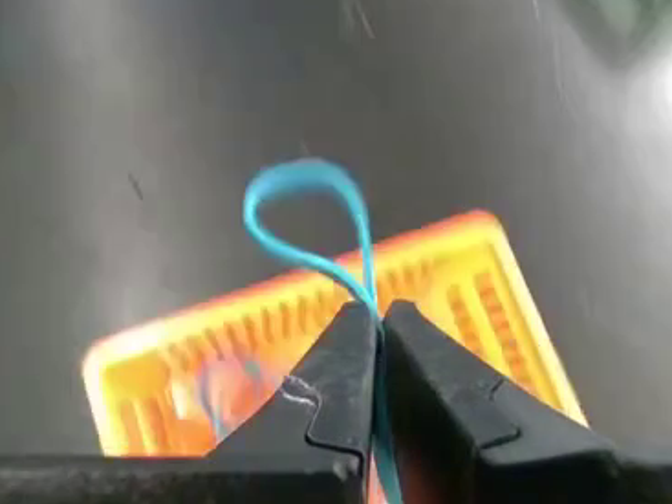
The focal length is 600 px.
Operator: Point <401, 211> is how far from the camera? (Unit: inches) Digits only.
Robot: 11.5
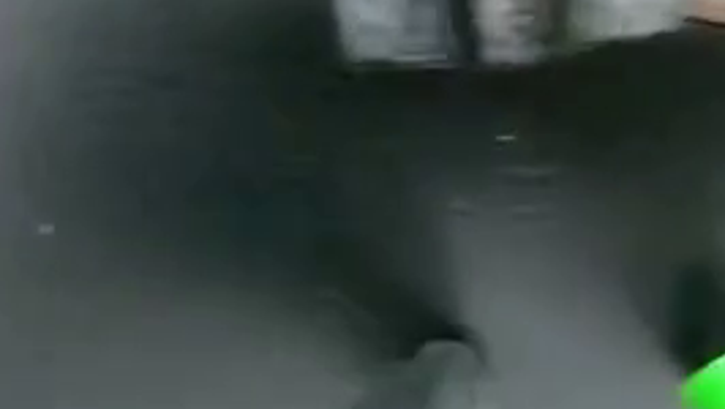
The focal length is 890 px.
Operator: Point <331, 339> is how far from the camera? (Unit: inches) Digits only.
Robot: 4.6
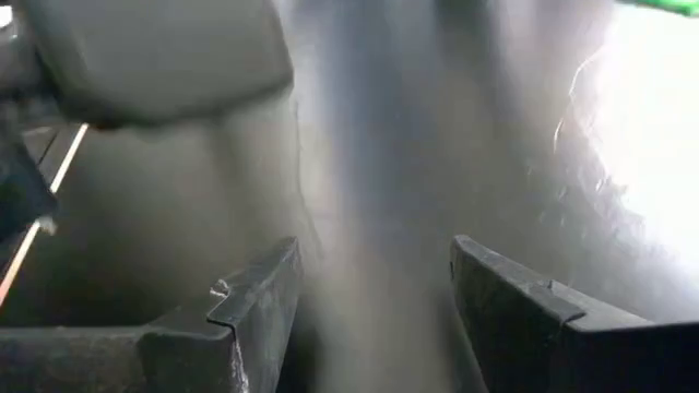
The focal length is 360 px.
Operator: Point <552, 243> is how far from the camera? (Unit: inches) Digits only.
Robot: 5.6
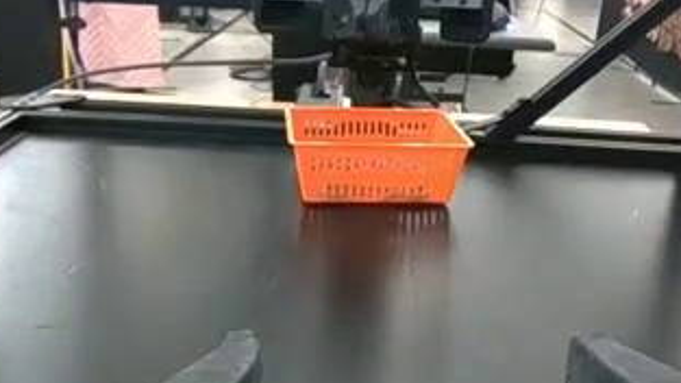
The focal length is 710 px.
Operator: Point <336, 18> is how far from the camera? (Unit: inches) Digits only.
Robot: 21.6
